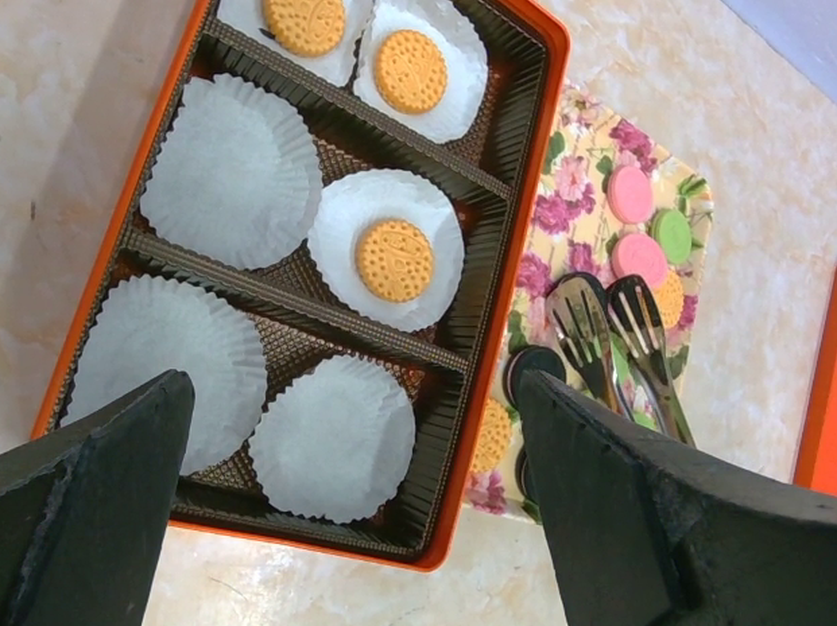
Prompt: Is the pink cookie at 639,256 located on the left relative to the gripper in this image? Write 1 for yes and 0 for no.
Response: 0

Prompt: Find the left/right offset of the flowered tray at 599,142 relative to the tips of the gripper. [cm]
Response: 18.4 cm to the right

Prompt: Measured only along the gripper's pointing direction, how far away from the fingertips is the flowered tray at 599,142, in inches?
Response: 11.6 in

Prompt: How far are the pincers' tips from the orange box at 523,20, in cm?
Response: 29.3 cm

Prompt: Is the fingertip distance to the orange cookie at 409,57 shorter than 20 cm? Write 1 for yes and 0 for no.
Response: 0

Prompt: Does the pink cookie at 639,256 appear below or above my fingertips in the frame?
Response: above

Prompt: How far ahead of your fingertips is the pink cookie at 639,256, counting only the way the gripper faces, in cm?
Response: 22.7 cm

